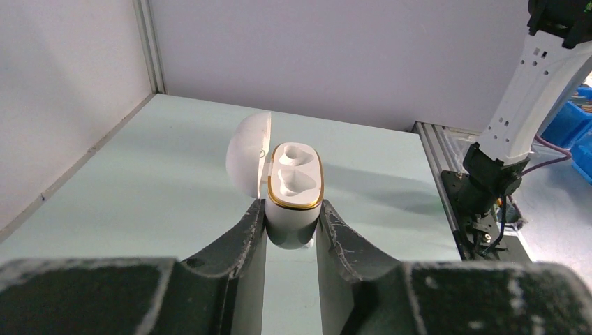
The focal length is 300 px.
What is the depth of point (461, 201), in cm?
57.7
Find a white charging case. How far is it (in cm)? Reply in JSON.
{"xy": [290, 174], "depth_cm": 12.2}
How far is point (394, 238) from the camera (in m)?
0.521
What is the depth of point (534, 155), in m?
0.770
